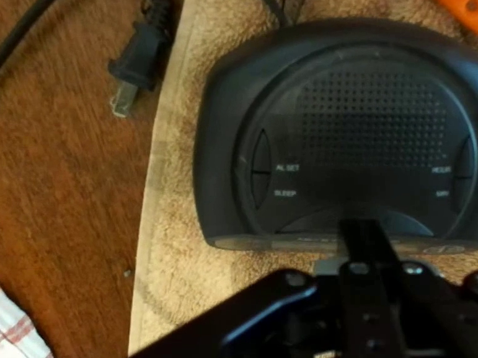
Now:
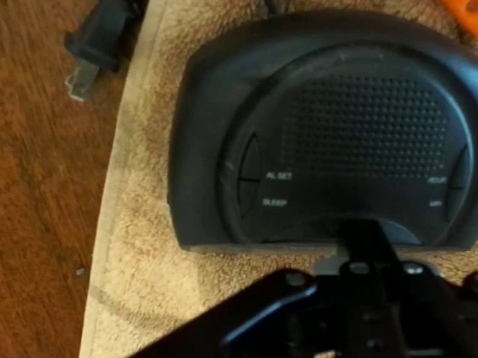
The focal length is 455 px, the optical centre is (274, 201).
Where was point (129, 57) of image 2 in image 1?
[163, 77]
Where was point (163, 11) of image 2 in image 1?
[190, 33]
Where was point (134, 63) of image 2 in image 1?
[166, 81]
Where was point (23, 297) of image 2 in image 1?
[78, 298]
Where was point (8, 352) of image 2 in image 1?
[67, 349]
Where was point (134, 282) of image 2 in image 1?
[173, 282]
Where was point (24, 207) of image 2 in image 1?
[78, 215]
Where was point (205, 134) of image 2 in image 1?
[228, 138]
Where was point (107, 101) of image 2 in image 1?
[146, 118]
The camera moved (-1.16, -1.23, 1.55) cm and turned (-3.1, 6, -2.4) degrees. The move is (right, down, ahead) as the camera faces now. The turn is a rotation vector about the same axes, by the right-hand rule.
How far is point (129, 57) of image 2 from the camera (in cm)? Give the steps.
In image 1: (163, 77)
Lens distortion: small
Corrected for the turn = (163, 77) rotated by (3.1, -6, 2.4) degrees = (115, 40)
Parallax in y = 40 - 57 = -17 px
Pixels from centre = 40 - 201 = -161 px
Depth = (focal length × move down - pixels from centre × move ahead) / parallax = (455 × (-1.23) - (-161) × 1.55) / (-17) = (-559.65 - (-249.55)) / (-17) = -310.1 / (-17) = 18.2 cm
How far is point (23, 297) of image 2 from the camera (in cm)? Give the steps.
In image 1: (78, 298)
Lens distortion: small
Corrected for the turn = (78, 298) rotated by (3.1, -6, 2.4) degrees = (17, 267)
Parallax in y = 267 - 297 = -30 px
Pixels from centre = 267 - 201 = 66 px
Depth = (focal length × move down - pixels from centre × move ahead) / parallax = (455 × (-1.23) - 66 × 1.55) / (-30) = (-559.65 - 102.3) / (-30) = -661.95 / (-30) = 22.1 cm
